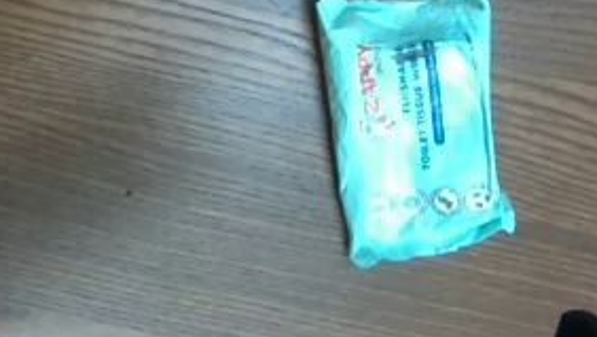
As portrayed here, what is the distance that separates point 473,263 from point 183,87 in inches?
6.78

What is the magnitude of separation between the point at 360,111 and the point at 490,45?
0.068 meters

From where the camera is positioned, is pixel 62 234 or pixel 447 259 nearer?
pixel 62 234

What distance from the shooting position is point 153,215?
0.325m

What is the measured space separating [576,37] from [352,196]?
0.463 feet

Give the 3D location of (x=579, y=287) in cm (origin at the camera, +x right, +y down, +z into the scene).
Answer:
(14.4, 6.0, 38.3)

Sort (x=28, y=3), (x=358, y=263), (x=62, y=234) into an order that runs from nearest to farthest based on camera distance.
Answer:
(x=28, y=3) < (x=62, y=234) < (x=358, y=263)

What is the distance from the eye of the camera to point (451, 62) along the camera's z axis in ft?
1.032

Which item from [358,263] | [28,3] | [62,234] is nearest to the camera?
[28,3]

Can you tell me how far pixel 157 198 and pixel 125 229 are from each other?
2.1 centimetres

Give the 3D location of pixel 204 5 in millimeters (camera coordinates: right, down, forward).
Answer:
(-44, -76, 312)

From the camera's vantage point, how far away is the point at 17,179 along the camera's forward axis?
307mm

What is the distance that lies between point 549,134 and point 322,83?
0.121 m

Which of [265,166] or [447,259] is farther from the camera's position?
[447,259]

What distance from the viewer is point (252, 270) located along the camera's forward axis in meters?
0.341

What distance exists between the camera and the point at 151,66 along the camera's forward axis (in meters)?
0.311

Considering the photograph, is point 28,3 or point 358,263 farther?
point 358,263

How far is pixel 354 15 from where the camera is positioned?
0.317 m

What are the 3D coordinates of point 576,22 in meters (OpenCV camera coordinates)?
(0.138, -0.074, 0.355)

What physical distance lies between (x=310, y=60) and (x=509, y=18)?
0.102 meters

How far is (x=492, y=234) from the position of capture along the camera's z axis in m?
0.343

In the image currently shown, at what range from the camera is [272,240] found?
34.0 centimetres

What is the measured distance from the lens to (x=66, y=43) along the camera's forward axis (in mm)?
301
